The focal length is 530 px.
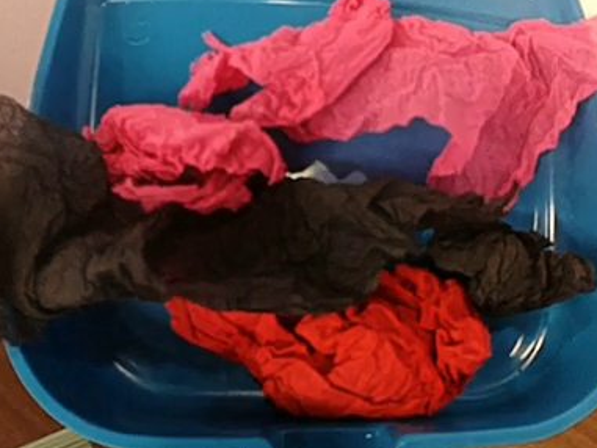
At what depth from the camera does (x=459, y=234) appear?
98mm

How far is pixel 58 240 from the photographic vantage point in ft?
0.26

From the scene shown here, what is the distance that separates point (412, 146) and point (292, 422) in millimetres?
60

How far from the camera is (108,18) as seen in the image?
116 mm

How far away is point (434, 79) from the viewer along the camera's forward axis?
102 mm

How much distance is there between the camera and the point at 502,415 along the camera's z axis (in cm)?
8.4

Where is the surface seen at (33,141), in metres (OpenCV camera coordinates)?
(-0.045, -0.014, 0.082)

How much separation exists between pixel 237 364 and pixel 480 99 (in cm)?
7.1

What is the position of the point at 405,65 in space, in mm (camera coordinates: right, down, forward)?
(21, -32, 102)

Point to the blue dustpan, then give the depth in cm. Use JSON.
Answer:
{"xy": [126, 24], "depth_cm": 11.6}

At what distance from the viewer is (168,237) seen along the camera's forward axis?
85 millimetres

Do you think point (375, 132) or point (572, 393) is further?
point (375, 132)

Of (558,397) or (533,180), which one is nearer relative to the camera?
(558,397)

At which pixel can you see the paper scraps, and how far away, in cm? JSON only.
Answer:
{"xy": [439, 71], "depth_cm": 10.2}

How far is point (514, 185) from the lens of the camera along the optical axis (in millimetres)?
105

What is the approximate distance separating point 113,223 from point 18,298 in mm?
20

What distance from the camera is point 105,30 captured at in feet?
0.38

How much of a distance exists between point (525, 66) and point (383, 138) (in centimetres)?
3.5
